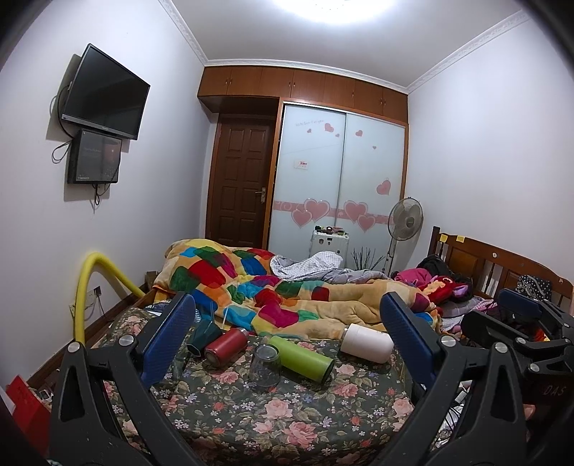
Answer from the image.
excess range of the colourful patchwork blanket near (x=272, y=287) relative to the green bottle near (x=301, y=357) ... 0.59m
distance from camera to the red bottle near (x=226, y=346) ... 0.45m
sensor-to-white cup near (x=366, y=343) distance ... 0.48m
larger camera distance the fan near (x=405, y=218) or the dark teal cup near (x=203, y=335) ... the fan
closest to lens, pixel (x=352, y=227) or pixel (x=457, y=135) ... pixel (x=457, y=135)
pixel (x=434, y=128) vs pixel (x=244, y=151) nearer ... pixel (x=434, y=128)
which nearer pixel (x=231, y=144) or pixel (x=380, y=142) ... pixel (x=380, y=142)
